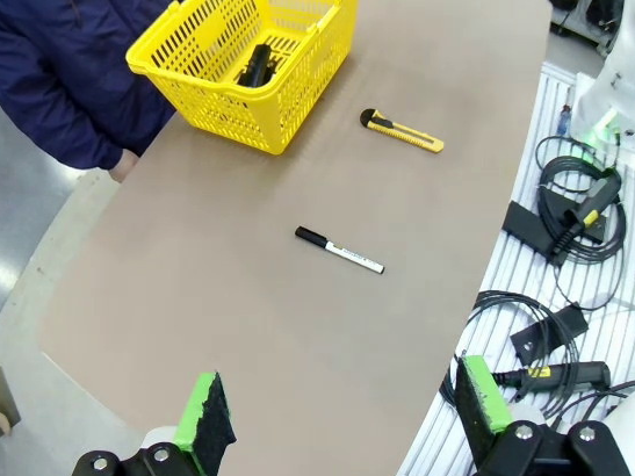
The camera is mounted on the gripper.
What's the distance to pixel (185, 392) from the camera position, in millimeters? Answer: 531
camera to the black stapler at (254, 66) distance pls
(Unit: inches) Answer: 27
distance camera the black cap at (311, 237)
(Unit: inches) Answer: 24
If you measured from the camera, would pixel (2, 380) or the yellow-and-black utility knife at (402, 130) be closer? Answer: yellow-and-black utility knife at (402, 130)
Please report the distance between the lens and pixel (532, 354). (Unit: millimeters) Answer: 628
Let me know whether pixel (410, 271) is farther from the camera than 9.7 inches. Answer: Yep.
